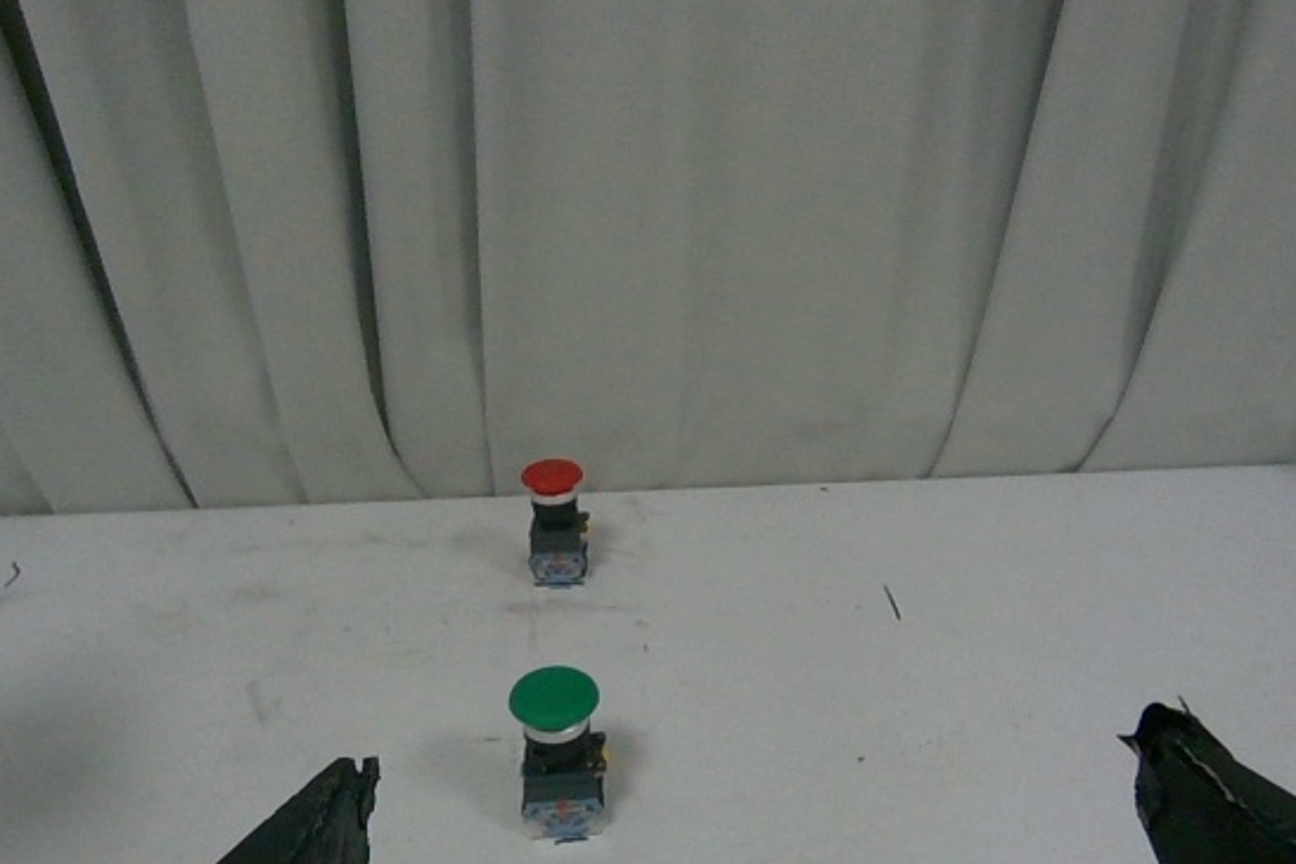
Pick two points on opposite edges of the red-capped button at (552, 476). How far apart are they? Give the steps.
Actual size ~ 3.7 cm
Edges: (522, 476), (581, 476)
Size in the image = 581 - 522 = 59 px
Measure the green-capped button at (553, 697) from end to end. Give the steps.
Actual size ~ 3.6 cm
Edges: (517, 716), (591, 679)
Size in the image = sqrt((591 - 517)**2 + (716 - 679)**2) = 83 px
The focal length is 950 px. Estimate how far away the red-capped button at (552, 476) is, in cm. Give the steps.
Depth = focal length * actual size / size in the image = 950 * 3.7 / 59 = 59.6 cm
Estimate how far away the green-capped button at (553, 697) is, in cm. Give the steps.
Depth = focal length * actual size / size in the image = 950 * 3.6 / 83 = 41.2 cm
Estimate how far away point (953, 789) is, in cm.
45.4
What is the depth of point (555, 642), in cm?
56.2
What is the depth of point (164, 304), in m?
0.611
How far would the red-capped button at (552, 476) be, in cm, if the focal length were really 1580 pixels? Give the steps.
Depth = focal length * actual size / size in the image = 1580 * 3.7 / 59 = 99.1 cm
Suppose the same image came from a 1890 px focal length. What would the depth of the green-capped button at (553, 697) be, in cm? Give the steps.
Depth = focal length * actual size / size in the image = 1890 * 3.6 / 83 = 82.0 cm
